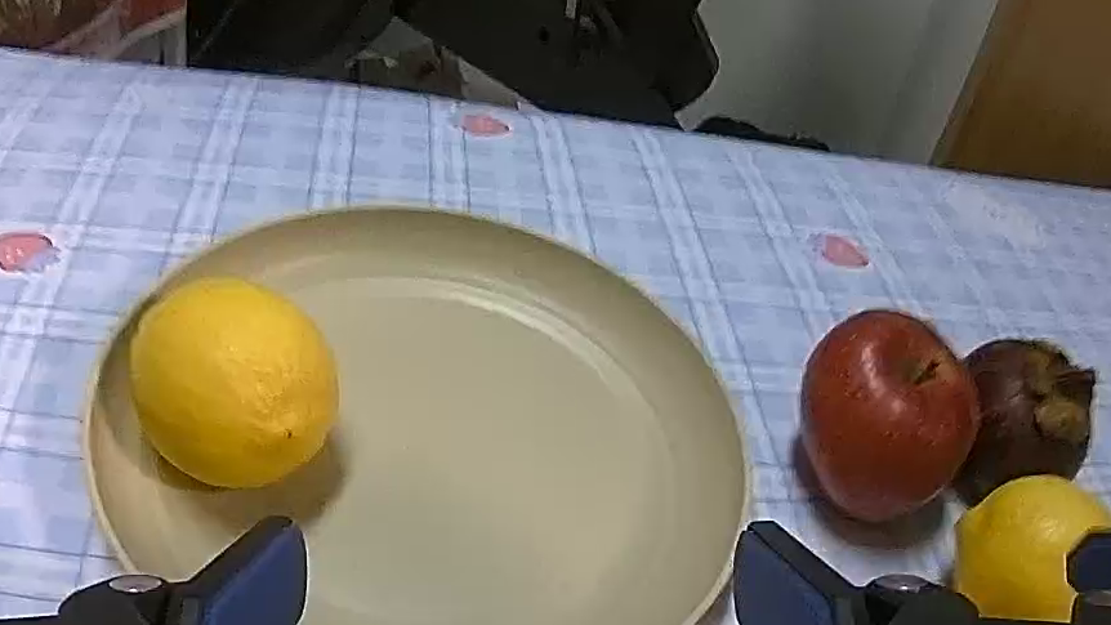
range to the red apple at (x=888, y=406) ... 26.5 cm.
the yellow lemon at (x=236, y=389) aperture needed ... 5.3 cm.
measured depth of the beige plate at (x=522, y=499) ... 27.6 cm.
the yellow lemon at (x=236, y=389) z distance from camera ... 22.7 cm.
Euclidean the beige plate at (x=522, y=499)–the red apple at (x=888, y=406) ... 11.1 cm.
